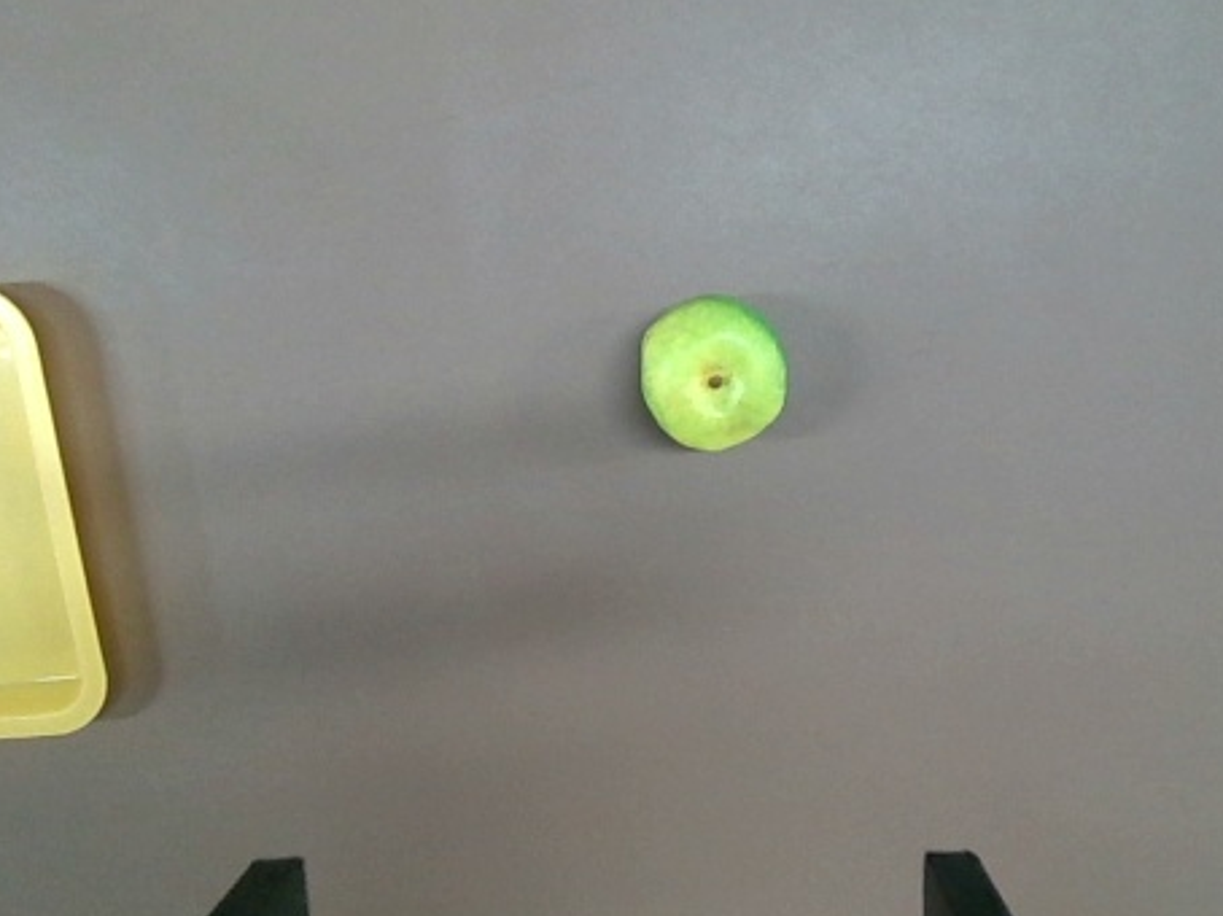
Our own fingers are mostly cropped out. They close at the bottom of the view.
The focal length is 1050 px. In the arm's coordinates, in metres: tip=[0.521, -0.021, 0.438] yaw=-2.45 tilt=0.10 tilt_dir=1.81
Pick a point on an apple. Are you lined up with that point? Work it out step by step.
Apple: pixel (712, 348)
Where the gripper would land: (693, 439)
Error right in the picture ~ 0.011 m
Error up in the picture ~ 0.056 m
Picture right, in the arm's axes = (cos(yaw), sin(yaw)) = (cos(-2.45), sin(-2.45)) = (-0.770, -0.638)
Picture up, in the arm's axes = (-sin(yaw), cos(yaw)) = (0.638, -0.770)
Move = error right * picture right + error up * picture up = 0.011 * (-0.770, -0.638) + 0.056 * (0.638, -0.770) = (0.027, -0.050) m
Goal = tip + move = (0.521, -0.021) + (0.027, -0.050) = (0.548, -0.071) m
Distance to move = sqrt(0.027**2 + (-0.050)**2) = 0.057 m
Lined up (within 0.02 m)? 0.057 >= 0.02, so no
